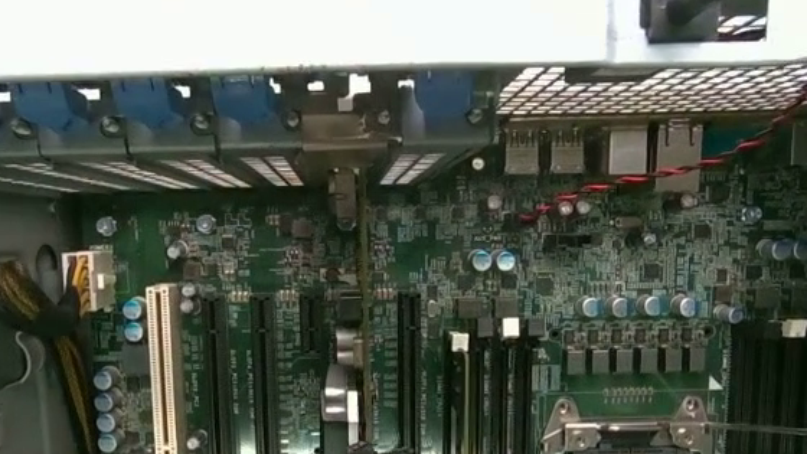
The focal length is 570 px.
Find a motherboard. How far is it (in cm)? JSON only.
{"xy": [443, 346], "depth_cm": 24.1}
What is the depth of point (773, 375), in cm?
24.3
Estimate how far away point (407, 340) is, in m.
0.24
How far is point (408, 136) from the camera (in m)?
0.13
